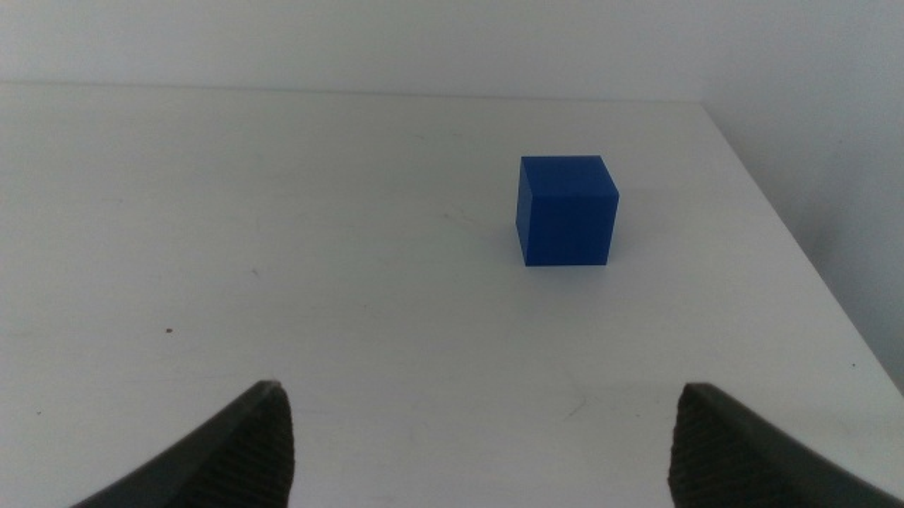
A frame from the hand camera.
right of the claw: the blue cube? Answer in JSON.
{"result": true}
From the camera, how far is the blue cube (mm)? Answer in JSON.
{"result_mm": 375}
